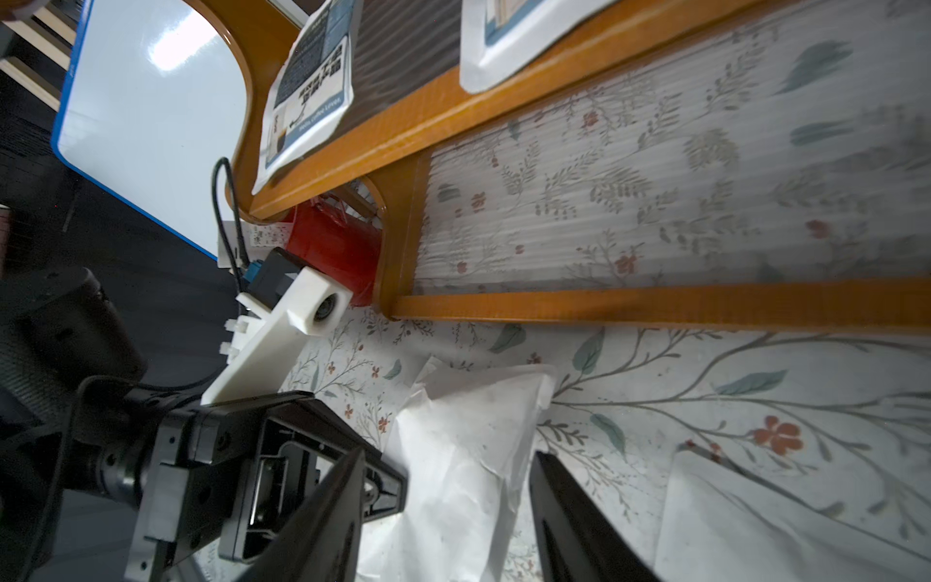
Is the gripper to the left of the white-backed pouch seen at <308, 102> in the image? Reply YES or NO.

NO.

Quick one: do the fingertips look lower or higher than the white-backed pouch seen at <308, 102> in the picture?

Lower.

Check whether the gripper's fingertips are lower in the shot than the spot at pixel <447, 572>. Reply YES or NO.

NO.

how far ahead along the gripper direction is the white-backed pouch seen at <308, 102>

0.136 meters.

